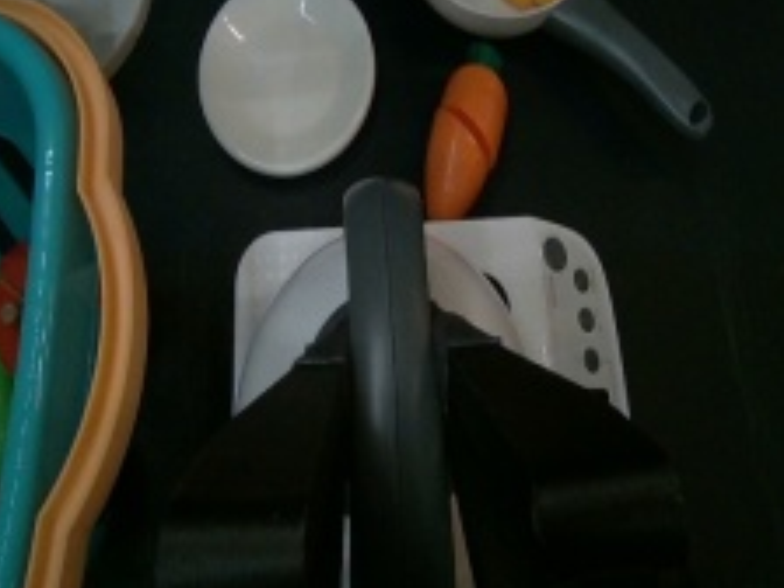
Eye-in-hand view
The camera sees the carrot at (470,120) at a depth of 10.7 in.
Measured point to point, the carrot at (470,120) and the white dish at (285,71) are 4.3 in apart.
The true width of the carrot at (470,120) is 1.2 in.
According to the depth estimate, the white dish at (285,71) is 12.2 in from the camera.
